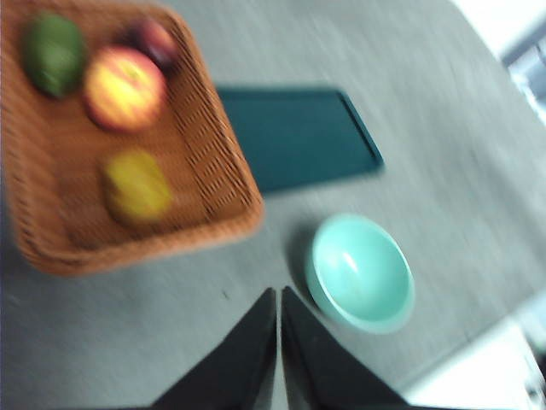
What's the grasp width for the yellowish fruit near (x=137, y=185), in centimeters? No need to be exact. Best guess: 5 cm.
